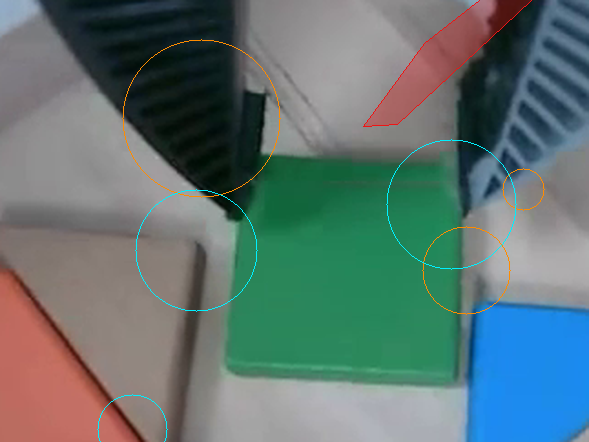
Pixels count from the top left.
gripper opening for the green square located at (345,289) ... 3.5 centimeters
